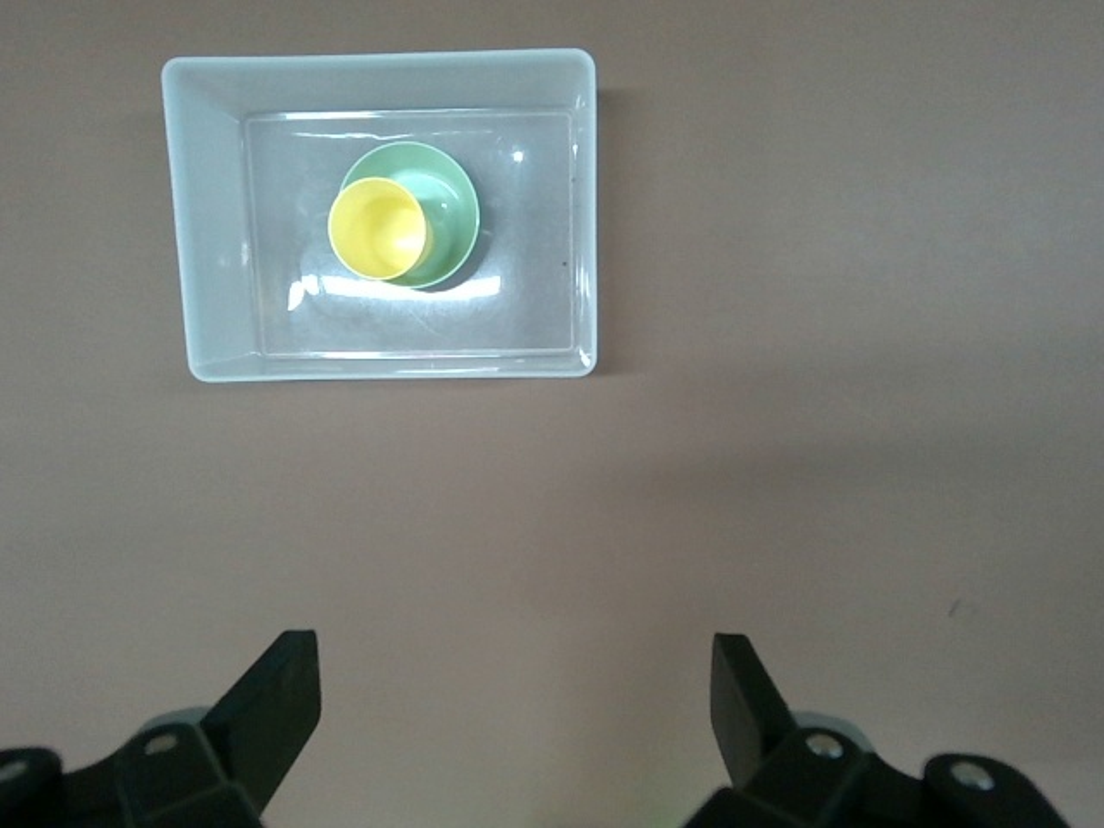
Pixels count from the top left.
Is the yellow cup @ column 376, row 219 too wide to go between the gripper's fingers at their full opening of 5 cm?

yes

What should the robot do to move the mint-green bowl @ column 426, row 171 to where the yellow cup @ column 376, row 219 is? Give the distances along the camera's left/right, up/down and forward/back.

3 cm left, then 6 cm down, then 5 cm back

